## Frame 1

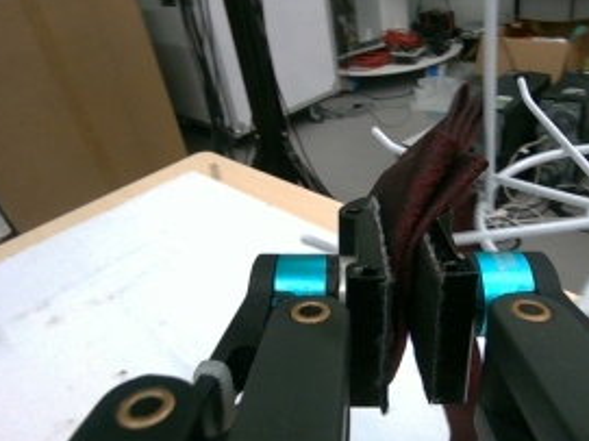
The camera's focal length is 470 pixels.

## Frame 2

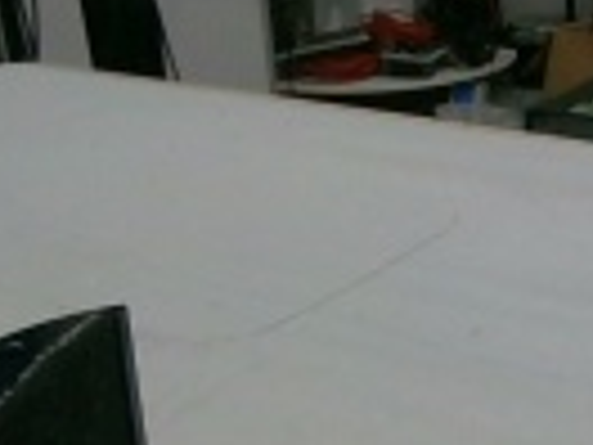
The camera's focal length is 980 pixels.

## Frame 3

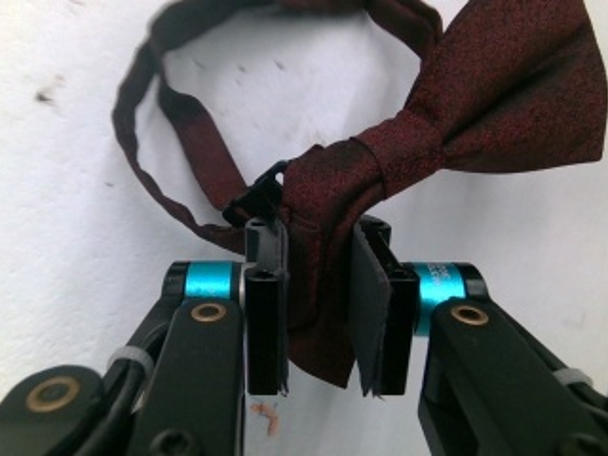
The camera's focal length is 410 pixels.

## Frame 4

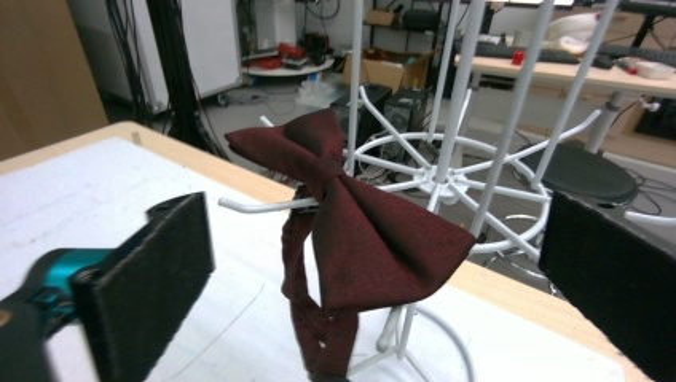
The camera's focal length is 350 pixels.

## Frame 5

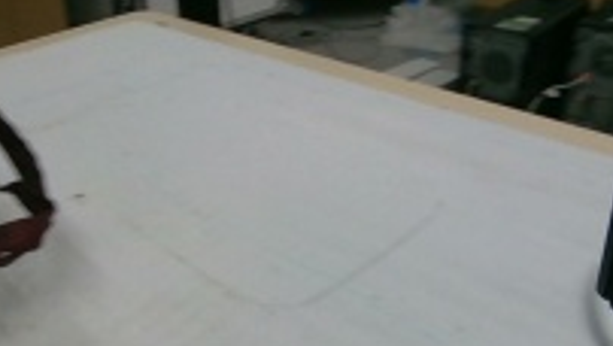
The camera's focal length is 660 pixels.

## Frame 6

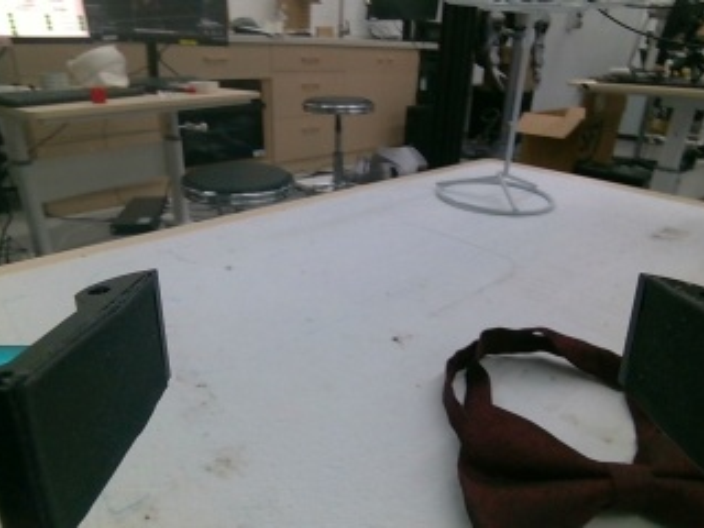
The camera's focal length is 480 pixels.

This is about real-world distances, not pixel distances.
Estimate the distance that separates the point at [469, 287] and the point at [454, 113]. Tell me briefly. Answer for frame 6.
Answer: Around 1.72 metres.
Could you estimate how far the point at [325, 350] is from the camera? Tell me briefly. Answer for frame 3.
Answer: About 0.10 metres.
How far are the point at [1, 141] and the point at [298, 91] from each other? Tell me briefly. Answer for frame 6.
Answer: About 1.51 metres.
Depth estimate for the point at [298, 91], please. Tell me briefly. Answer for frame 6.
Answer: Roughly 2.81 metres from the viewpoint.
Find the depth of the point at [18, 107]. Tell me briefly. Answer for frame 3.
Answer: Depth: 0.15 metres.
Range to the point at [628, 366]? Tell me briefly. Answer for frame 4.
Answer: The depth is 0.31 metres.
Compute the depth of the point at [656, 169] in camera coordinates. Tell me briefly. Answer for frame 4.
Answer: 1.87 metres from the camera.
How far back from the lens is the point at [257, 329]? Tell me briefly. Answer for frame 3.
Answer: The depth is 0.08 metres.
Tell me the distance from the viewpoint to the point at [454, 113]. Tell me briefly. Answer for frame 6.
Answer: About 1.93 metres from the camera.
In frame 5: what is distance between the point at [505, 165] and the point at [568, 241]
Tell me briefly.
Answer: Around 0.08 metres, point to point.
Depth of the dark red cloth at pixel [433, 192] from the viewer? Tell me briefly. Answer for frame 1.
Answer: Its depth is about 0.10 metres.
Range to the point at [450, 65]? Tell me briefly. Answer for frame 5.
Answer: Approximately 2.51 metres.
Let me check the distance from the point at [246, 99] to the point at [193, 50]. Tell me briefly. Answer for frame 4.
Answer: It comes to 0.55 metres.
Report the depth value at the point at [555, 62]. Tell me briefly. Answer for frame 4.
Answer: Depth: 1.24 metres.
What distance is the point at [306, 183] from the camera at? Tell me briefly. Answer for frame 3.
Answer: Depth: 0.09 metres.
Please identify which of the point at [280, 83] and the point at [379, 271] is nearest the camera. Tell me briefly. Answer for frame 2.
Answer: The point at [379, 271] is closer.
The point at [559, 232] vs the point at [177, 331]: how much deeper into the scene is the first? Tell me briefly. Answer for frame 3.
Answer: Around 0.08 metres deeper.
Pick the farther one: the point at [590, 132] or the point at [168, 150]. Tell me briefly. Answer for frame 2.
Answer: My answer is the point at [590, 132].
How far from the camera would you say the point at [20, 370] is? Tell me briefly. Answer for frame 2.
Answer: The camera is 0.08 metres from the point at [20, 370].
